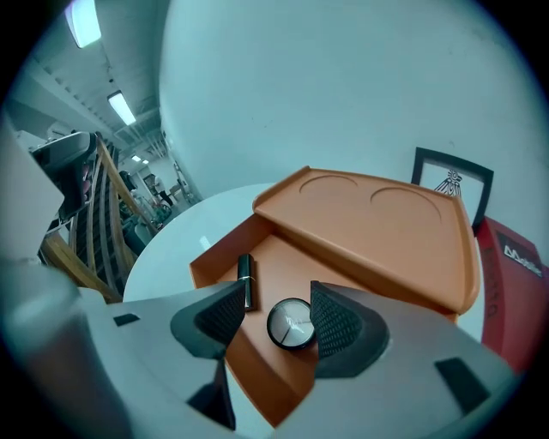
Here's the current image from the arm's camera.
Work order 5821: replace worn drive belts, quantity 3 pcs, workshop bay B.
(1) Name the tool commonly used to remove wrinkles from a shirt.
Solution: an iron
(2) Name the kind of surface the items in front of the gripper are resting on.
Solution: a white tabletop
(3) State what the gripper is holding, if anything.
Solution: nothing
(4) Relative to the surface at (x=283, y=132), how far back does the surface at (x=214, y=201) sit? Report lengths in centimetres. Digits only.
Solution: 14.4
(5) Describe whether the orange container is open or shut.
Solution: The orange container is open.
(6) what is distance of the open orange cardboard box located at (x=221, y=255) to the camera
Report lengths in centimetres. Digits only.
Solution: 17.3
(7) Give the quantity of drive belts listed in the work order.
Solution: 3 pcs
